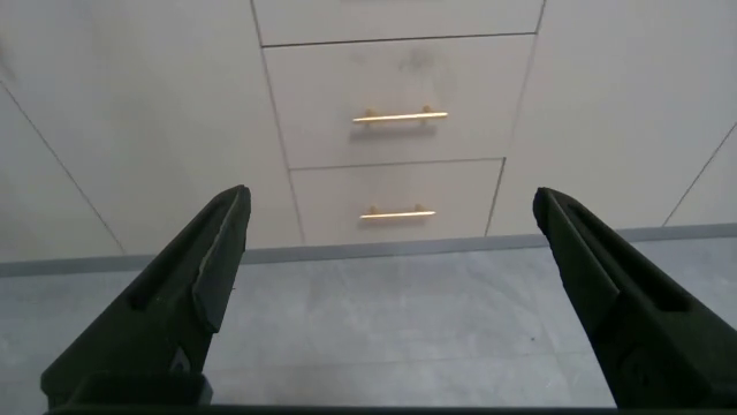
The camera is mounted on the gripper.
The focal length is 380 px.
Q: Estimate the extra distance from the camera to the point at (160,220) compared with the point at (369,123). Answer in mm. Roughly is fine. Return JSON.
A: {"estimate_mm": 129}
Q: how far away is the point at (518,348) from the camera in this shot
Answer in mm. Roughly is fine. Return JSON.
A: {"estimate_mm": 713}
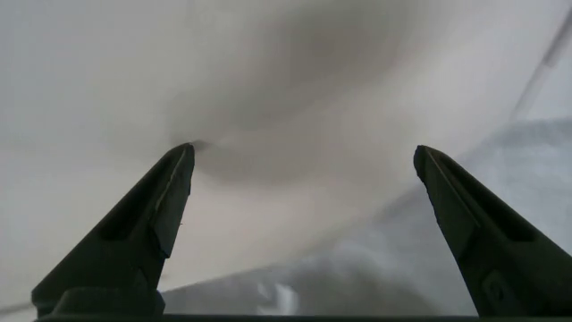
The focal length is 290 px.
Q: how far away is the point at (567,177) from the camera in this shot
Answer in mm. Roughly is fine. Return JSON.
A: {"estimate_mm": 504}
